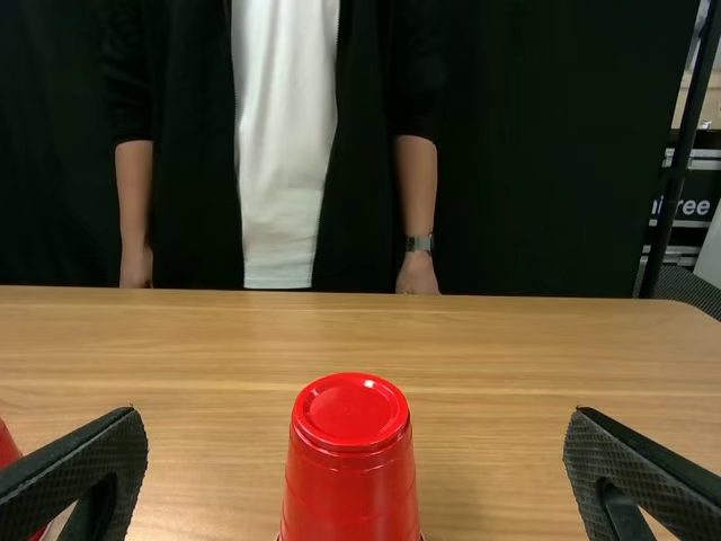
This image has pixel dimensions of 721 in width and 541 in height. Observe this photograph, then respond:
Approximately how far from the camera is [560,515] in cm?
30.0

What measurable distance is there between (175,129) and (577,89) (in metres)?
0.661

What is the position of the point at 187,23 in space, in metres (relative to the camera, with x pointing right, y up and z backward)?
(-0.218, 0.329, -0.571)

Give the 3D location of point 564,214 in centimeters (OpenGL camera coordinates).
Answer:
(39.6, 10.8, -81.4)

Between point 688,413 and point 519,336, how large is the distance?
179mm

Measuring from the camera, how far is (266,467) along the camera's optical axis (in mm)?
339

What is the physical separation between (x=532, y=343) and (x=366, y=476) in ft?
1.225

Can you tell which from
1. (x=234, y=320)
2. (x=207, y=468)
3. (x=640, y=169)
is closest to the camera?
(x=207, y=468)

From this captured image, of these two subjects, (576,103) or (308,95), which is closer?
(308,95)

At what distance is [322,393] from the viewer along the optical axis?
0.245 meters

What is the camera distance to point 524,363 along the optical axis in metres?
0.480

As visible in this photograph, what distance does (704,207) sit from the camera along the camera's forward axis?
1931 millimetres

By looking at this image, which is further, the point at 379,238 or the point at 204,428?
the point at 379,238

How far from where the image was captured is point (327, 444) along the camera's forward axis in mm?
207

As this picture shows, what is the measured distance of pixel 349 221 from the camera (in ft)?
2.177

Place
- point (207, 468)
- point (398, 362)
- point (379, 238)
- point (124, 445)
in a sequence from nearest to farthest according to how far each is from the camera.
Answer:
point (124, 445) < point (207, 468) < point (398, 362) < point (379, 238)

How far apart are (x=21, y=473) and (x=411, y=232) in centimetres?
66.8

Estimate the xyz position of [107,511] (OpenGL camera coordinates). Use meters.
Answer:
(-0.047, -0.045, -0.082)

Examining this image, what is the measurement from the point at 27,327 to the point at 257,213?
33.0 centimetres

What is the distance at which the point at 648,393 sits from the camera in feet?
1.405

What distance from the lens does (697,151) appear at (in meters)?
1.869

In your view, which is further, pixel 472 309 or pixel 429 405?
pixel 472 309

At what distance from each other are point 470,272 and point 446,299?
0.226 meters
